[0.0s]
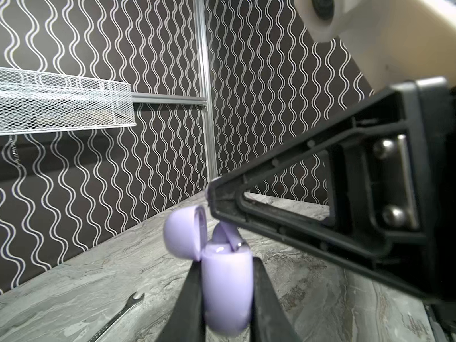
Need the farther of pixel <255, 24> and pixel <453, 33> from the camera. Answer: pixel <255, 24>
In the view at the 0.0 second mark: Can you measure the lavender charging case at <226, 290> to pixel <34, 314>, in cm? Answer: 50.2 centimetres
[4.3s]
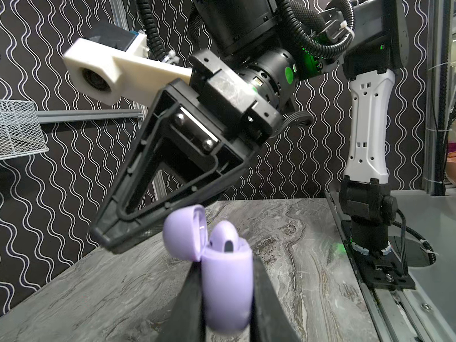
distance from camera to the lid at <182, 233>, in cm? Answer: 7.8 centimetres
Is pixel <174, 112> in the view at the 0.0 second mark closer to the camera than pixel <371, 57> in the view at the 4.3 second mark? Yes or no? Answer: no
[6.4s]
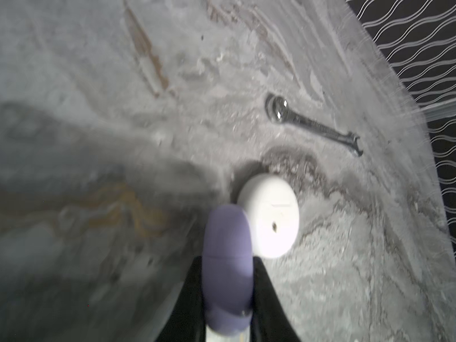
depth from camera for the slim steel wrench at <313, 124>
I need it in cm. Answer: 19.7 centimetres
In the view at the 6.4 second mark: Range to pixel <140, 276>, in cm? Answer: 9.2 centimetres
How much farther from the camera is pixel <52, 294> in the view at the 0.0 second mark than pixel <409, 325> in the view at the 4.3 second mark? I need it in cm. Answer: 12.7 centimetres
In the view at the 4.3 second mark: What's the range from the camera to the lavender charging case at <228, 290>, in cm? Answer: 6.9 centimetres
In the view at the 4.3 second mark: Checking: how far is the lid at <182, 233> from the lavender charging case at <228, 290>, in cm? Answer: 2.6 centimetres
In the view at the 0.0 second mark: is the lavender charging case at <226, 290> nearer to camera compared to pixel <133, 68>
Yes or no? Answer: yes
